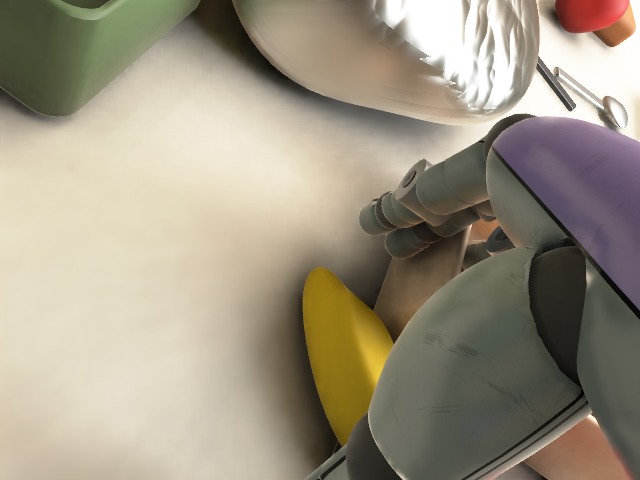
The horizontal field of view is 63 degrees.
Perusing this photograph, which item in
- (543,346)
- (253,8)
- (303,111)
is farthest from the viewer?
(303,111)

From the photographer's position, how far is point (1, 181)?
159 millimetres

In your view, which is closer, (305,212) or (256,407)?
(256,407)

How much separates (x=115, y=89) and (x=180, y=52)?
38 mm

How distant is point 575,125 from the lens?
0.104 meters

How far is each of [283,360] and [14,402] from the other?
0.270 ft

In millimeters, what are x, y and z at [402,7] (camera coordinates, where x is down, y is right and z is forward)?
(-93, 33, 211)

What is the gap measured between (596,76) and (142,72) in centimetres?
42.8

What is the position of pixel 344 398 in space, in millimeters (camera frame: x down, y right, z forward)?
(52, 8, 171)

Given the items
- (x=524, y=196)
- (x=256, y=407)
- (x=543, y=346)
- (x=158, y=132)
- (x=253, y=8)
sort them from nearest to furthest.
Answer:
(x=543, y=346), (x=524, y=196), (x=256, y=407), (x=158, y=132), (x=253, y=8)

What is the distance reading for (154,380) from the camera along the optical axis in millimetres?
159

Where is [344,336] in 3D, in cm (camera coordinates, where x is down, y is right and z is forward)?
(3.2, 0.8, 17.7)

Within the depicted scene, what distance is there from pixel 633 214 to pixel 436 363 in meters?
0.036

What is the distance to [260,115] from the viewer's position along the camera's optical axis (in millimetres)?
229

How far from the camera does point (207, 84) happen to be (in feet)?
0.721

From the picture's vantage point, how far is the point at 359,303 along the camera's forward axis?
0.186 meters

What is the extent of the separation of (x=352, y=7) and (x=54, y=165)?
0.409ft

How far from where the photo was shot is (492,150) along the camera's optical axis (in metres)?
0.118

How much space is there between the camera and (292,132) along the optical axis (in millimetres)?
235

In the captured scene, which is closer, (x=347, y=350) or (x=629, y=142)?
(x=629, y=142)

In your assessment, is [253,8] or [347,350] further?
[253,8]

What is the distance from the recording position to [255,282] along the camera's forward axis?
0.632 ft
